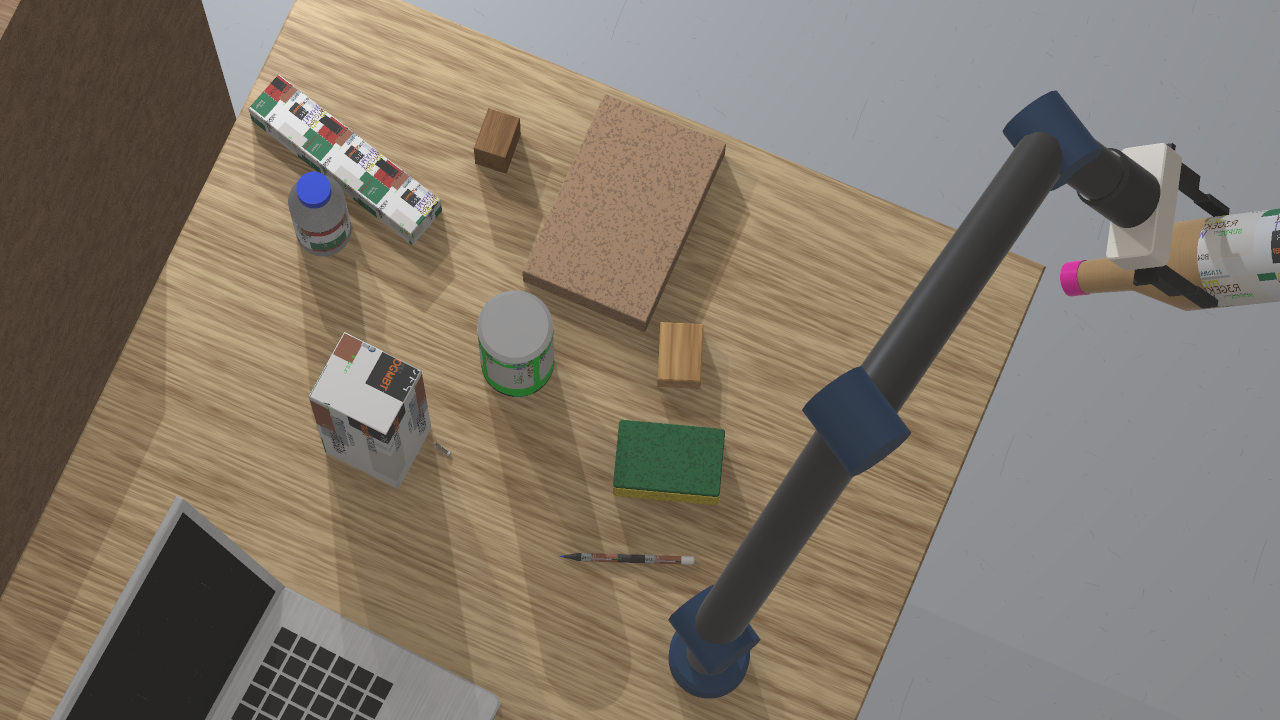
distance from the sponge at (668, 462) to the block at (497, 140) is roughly 34 cm
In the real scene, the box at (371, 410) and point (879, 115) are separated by 130 cm, point to point.
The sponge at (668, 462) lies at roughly 298 cm from the camera.
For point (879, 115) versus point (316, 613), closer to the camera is point (316, 613).
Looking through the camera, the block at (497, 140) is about 306 cm away.
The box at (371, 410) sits 283 cm from the camera.
